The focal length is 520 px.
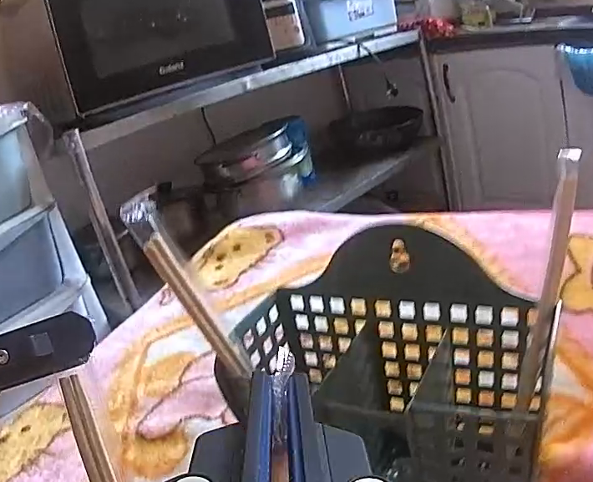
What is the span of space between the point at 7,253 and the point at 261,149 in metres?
0.570

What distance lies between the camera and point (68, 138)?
78.1 centimetres

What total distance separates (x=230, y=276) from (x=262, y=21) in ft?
1.747

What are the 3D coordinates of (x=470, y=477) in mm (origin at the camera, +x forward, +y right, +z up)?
(221, 86, -114)

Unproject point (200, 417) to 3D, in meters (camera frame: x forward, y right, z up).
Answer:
(0.405, -0.080, -0.146)

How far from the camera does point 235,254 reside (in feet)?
2.360

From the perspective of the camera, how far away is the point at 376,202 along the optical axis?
4.851 ft

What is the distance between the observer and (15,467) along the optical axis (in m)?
0.389

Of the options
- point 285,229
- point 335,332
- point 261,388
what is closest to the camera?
point 261,388

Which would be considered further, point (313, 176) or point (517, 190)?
point (517, 190)

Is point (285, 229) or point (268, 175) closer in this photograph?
point (285, 229)

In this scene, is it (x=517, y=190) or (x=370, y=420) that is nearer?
(x=370, y=420)

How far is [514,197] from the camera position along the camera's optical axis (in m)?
1.580

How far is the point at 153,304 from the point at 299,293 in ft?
1.224

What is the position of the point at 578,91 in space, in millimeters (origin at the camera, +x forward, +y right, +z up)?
(1267, 807, 433)

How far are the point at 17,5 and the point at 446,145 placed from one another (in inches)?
52.19

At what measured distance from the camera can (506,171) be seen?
155.7 cm

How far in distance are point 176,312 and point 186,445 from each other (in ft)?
0.804

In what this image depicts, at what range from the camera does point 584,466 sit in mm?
255

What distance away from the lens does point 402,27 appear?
152.4 cm

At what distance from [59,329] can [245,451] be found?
11.8 centimetres

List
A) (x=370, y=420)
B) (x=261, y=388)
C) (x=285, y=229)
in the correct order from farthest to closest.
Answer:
1. (x=285, y=229)
2. (x=370, y=420)
3. (x=261, y=388)

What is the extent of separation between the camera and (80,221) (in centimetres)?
95.9
